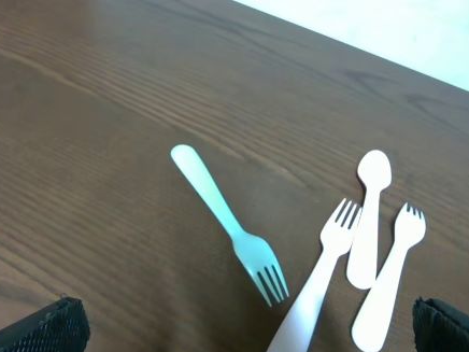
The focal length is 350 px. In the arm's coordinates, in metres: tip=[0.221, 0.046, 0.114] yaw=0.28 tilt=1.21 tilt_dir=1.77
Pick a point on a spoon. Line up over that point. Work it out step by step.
Spoon: at (371, 171)
Where the gripper would land: below the image
Gap right in the image ≈ 0.150 m
Gap up in the image ≈ 0.209 m
Image right, in the arm's axes = (cos(yaw), sin(yaw)) = (cos(0.28), sin(0.28)) = (0.961, 0.276)
Image up, in the arm's axes = (-sin(yaw), cos(yaw)) = (-0.276, 0.961)
Move = gap right × image right + gap up × image up = 0.150 × (0.961, 0.276) + 0.209 × (-0.276, 0.961) = (0.086, 0.242) m
New position = tip + move = (0.221, 0.046) + (0.086, 0.242) = (0.307, 0.288) m
Length of the move = √(0.086² + 0.242²) = 0.257 m
Lined up already (within 0.02 m)? 0.257 ≥ 0.02, so no
